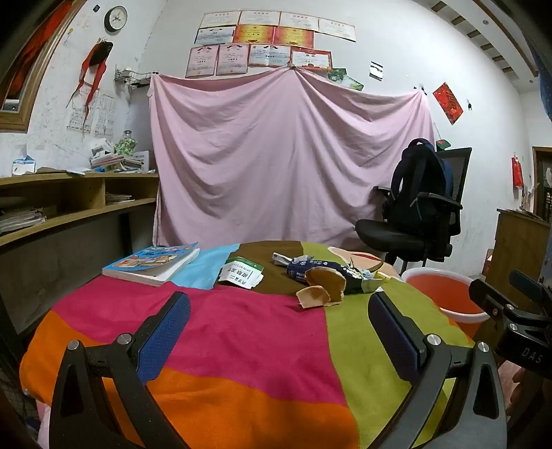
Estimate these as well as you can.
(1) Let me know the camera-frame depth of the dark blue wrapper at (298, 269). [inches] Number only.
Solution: 13.0
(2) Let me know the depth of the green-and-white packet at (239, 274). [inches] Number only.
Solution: 11.7
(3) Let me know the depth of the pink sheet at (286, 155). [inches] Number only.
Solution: 45.8
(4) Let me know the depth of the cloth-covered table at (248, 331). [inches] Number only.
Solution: 7.8
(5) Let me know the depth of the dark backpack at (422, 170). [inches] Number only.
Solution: 29.0
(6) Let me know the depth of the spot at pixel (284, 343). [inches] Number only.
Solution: 7.3
